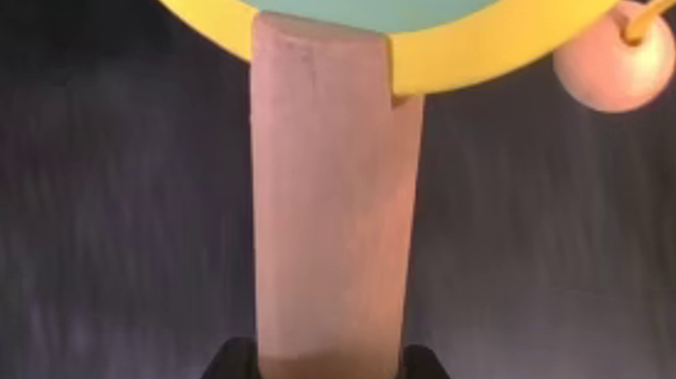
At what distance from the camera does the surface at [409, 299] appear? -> I'd estimate 24 cm.
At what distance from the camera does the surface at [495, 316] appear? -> I'd estimate 24 cm.
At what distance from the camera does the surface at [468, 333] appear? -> I'd estimate 23 cm.
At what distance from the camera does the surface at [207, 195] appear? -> I'd estimate 24 cm.
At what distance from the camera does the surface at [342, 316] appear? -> I'd estimate 8 cm.
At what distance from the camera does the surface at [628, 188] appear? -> I'd estimate 24 cm.
